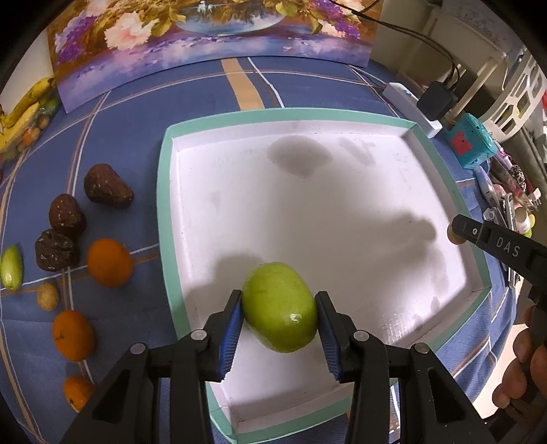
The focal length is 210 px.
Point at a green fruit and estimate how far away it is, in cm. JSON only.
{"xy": [280, 310], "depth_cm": 9.2}
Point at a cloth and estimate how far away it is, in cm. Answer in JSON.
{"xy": [118, 128], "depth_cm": 16.3}
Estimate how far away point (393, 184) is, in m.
0.189
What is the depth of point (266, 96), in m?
0.198
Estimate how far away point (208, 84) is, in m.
0.199
